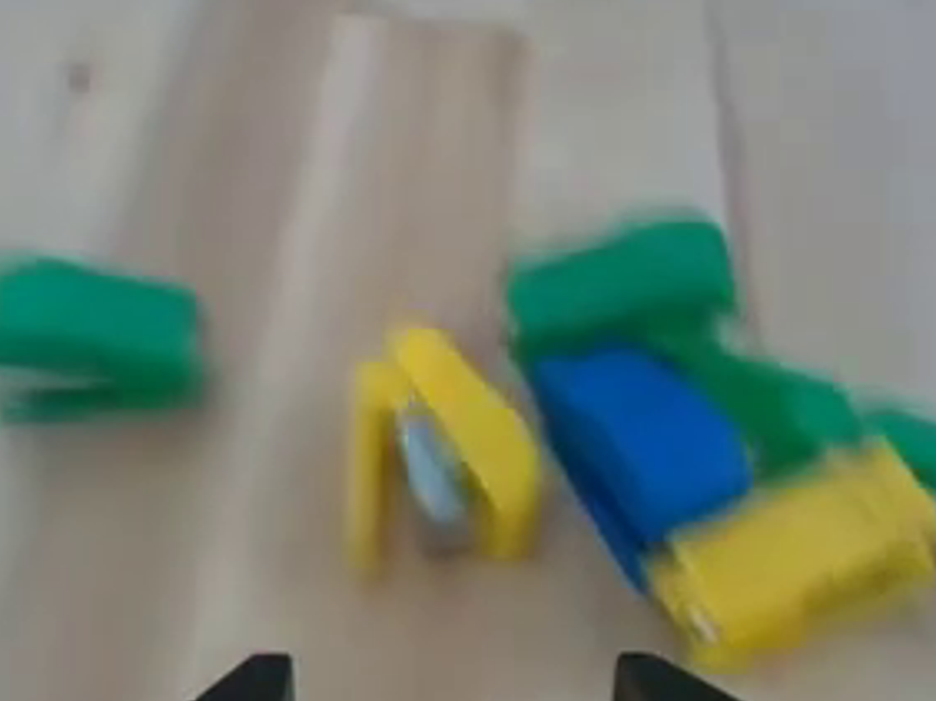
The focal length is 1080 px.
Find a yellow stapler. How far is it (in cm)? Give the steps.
Pixel: (439, 436)
Endpoints: (443, 333), (443, 549)
Apparent size = 549 - 333 = 216 px
Physical size ≈ 3.6 cm
Depth = focal length · physical size / apparent size = 1080 · 3.6 / 216 = 18.0 cm
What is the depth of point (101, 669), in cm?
16.7
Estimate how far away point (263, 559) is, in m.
0.177
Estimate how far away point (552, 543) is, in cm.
17.6
